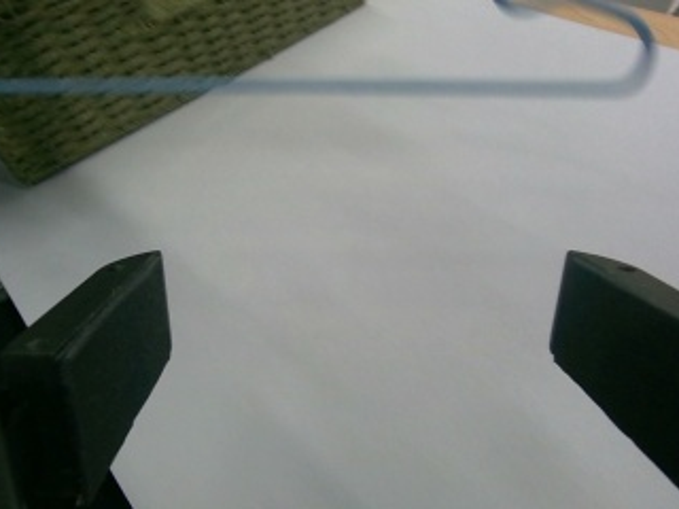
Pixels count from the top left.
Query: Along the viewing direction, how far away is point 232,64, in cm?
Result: 40.6 cm
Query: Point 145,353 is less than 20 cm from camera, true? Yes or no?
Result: Yes
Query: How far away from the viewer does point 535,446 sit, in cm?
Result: 21.1 cm
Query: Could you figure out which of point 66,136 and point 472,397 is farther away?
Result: Point 66,136
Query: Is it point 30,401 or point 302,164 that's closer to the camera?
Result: Point 30,401
